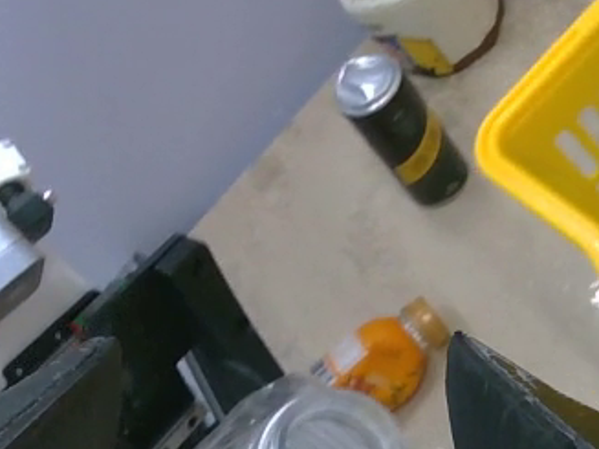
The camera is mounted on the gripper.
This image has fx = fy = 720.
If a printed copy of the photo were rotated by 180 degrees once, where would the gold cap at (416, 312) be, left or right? left
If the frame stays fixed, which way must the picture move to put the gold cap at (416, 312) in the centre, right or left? left
